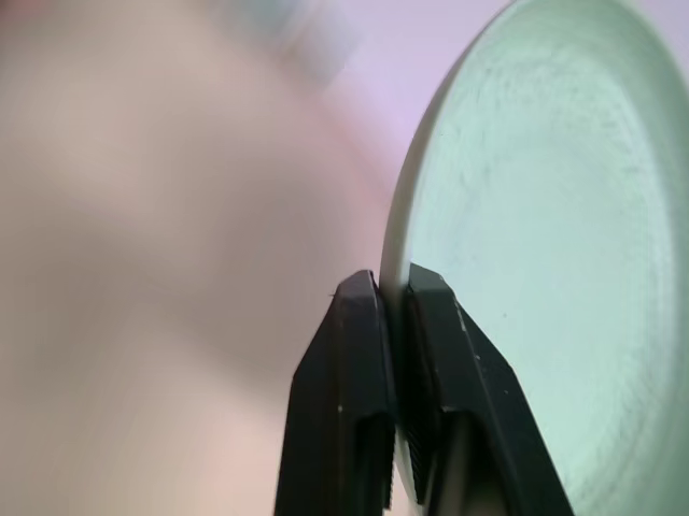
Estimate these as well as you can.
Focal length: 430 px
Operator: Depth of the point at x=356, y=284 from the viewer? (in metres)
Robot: Roughly 0.08 m from the viewpoint.
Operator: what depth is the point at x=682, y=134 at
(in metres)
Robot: Its depth is about 0.17 m.
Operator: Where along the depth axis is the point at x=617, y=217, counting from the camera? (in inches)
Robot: The point at x=617, y=217 sits about 7 in away.
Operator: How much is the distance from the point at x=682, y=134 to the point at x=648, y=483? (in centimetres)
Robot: About 14 cm, straight-line.
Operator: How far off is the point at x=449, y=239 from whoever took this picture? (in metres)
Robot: The camera is 0.12 m from the point at x=449, y=239.
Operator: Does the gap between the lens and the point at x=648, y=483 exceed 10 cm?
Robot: yes
